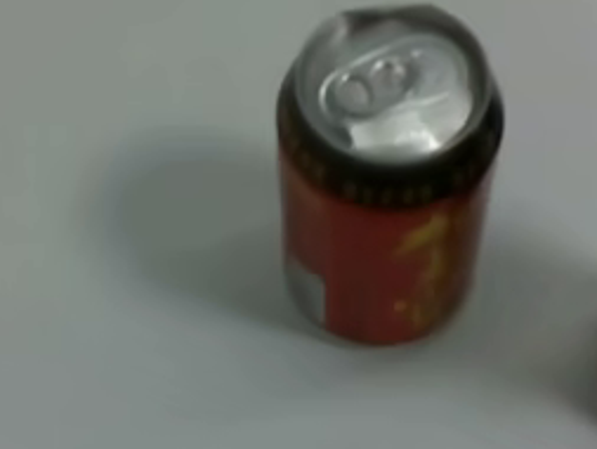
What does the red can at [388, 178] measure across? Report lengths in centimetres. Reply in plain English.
Measured across, the red can at [388, 178] comes to 5.7 centimetres.
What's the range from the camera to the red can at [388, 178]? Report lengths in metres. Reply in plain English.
The estimated depth of the red can at [388, 178] from the camera is 0.377 metres.
